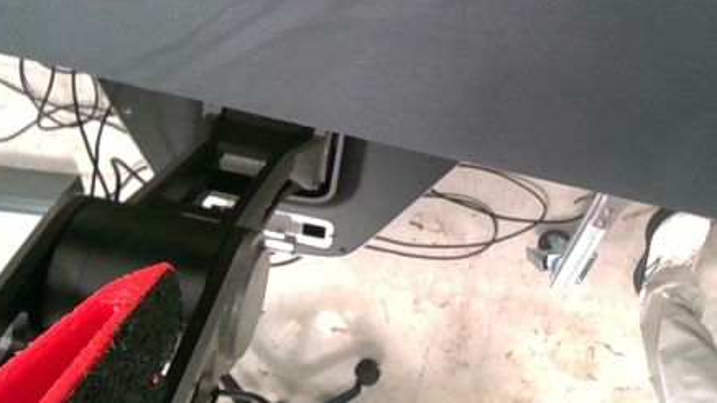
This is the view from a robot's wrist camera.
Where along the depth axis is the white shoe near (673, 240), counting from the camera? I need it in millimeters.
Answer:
1372
